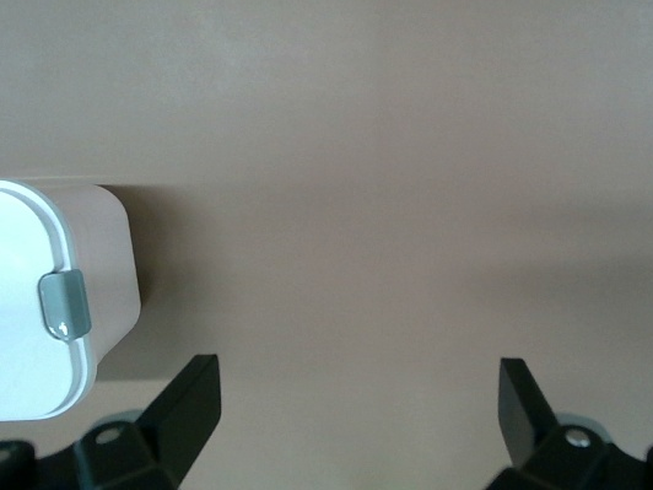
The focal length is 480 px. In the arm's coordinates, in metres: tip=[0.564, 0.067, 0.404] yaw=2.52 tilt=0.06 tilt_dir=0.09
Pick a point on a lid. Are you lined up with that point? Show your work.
Lid: at (47, 372)
Going straight down, the gripper lands at: (399, 193)
Offset right in the picture ≈ -0.329 m
Offset up in the picture ≈ -0.146 m
Picture right, in the arm's axes = (cos(yaw), sin(yaw)) = (cos(2.52), sin(2.52)) = (-0.813, 0.582)
Picture up, in the arm's axes = (-sin(yaw), cos(yaw)) = (-0.582, -0.813)
Move = offset right × picture right + offset up × picture up = -0.329 × (-0.813, 0.582) + (-0.146) × (-0.582, -0.813) = (0.352, -0.073) m
Goal = tip + move = (0.564, 0.067) + (0.352, -0.073) = (0.916, -0.006) m
Distance to move = √(0.352² + (-0.073)²) = 0.359 m
Lined up (within 0.02 m)? 0.359 ≥ 0.02, so no
